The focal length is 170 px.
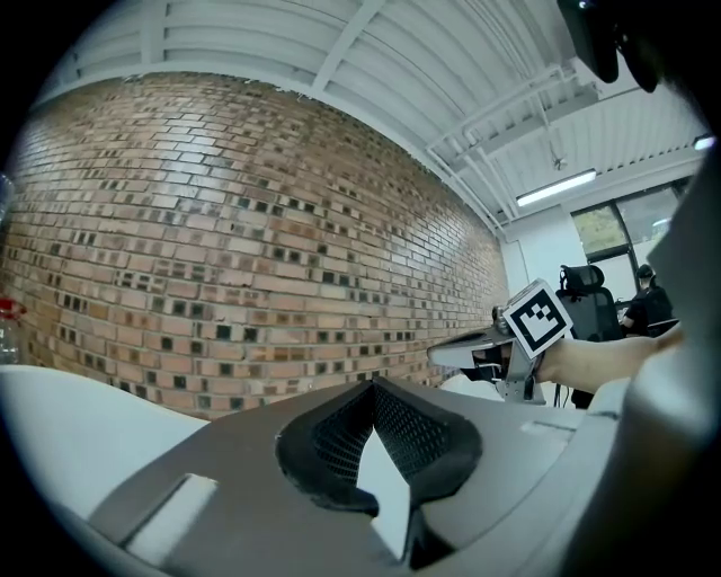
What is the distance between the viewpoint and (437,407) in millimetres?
64

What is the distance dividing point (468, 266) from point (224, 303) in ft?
5.740

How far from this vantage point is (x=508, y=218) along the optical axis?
215.0cm

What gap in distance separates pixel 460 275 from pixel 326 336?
120.4 centimetres

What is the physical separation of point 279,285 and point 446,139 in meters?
2.029

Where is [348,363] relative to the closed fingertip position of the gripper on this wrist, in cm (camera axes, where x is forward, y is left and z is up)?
(55.4, 6.3, -25.2)

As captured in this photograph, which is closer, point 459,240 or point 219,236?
point 219,236

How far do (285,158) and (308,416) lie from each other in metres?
0.950

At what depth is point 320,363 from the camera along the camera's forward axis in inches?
23.72

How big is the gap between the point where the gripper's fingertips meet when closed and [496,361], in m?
0.176

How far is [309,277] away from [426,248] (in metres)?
0.814

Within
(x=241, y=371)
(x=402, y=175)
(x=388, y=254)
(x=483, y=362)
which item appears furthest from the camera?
(x=402, y=175)

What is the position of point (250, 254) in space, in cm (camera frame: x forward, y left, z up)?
(53.0, 39.2, 12.4)

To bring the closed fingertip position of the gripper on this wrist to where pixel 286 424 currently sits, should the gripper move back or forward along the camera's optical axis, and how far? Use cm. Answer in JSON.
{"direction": "back", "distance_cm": 5.4}

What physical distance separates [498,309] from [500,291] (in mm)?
2486

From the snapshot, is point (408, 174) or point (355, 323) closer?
point (355, 323)

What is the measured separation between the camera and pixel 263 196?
22.64 inches

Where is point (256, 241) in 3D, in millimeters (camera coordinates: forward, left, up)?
(546, 382, 172)

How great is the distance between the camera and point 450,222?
1.391m

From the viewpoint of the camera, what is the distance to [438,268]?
3.699ft

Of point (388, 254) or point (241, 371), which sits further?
point (388, 254)

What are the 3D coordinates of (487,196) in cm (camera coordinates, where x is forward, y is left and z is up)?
(199.8, -184.8, 137.1)

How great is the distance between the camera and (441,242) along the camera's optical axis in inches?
47.95

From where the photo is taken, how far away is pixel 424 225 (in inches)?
44.30

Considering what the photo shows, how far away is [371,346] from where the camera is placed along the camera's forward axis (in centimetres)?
73.4

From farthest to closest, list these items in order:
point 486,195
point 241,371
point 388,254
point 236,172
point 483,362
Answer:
1. point 486,195
2. point 388,254
3. point 236,172
4. point 241,371
5. point 483,362

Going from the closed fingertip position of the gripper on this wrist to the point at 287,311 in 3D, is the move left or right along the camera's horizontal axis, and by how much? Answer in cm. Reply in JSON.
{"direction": "left", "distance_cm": 27.1}
